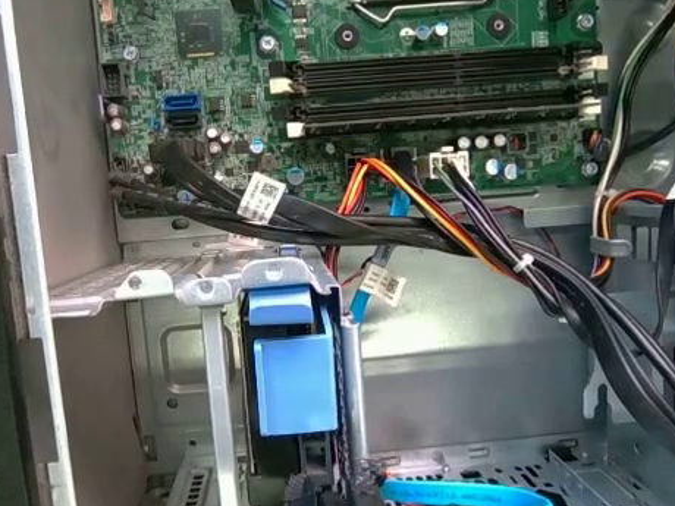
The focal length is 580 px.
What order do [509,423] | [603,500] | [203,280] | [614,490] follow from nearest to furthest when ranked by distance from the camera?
[203,280]
[603,500]
[614,490]
[509,423]

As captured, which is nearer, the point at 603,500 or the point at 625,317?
the point at 625,317

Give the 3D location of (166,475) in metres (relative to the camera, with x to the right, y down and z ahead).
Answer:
(-0.092, 0.120, 0.304)

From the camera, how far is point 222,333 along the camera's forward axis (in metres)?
0.15

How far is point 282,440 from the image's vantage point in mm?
159

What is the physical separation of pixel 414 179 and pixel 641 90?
0.480 ft

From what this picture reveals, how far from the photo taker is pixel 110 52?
271 millimetres

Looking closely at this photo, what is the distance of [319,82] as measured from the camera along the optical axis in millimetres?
276

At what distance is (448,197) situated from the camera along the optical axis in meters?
0.29

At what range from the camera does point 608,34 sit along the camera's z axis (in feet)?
1.01

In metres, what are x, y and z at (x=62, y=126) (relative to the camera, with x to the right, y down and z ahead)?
(-0.110, -0.050, 0.223)

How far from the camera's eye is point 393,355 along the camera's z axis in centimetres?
32.0

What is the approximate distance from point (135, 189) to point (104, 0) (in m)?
0.10

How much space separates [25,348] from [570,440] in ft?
0.98

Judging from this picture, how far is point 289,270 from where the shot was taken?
0.492 feet

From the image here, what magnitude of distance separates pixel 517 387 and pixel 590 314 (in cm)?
10.7

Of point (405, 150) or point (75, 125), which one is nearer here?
point (75, 125)
